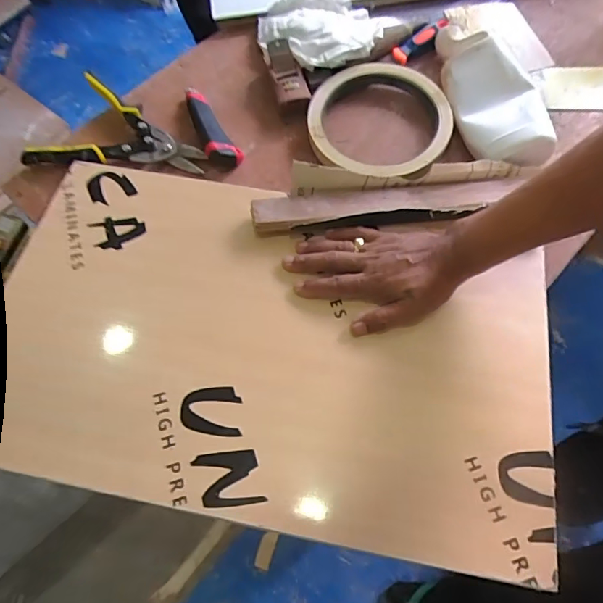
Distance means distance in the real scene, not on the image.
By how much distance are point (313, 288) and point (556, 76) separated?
0.493 m

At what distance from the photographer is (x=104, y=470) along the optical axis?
0.431 m

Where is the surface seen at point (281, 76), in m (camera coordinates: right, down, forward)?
(-0.027, -0.310, 0.665)

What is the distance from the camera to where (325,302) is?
1.694 feet

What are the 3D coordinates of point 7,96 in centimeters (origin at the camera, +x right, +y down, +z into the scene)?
(-103.1, -71.8, 169.5)

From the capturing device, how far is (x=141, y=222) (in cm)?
57.4

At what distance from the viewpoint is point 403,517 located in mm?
413

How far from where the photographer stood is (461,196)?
55.9 centimetres

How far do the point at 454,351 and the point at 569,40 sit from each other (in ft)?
1.758

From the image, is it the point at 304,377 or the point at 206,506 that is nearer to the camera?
the point at 206,506

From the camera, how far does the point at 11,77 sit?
192.0 centimetres

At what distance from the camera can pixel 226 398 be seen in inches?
18.46

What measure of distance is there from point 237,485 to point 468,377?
0.241 metres

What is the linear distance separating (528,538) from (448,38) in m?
0.627

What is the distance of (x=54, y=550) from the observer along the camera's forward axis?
1.149 m

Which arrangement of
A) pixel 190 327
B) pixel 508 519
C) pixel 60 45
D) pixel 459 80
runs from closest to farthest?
pixel 508 519 < pixel 190 327 < pixel 459 80 < pixel 60 45

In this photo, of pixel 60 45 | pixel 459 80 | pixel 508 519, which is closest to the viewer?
pixel 508 519

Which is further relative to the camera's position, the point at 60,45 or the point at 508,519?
the point at 60,45

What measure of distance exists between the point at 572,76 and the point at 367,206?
1.317 feet

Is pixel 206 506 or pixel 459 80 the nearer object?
pixel 206 506

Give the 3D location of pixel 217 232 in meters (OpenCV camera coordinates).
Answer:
(-0.099, -0.081, 0.569)

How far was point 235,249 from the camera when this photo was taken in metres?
0.558

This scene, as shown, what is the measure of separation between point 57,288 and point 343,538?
39.0cm
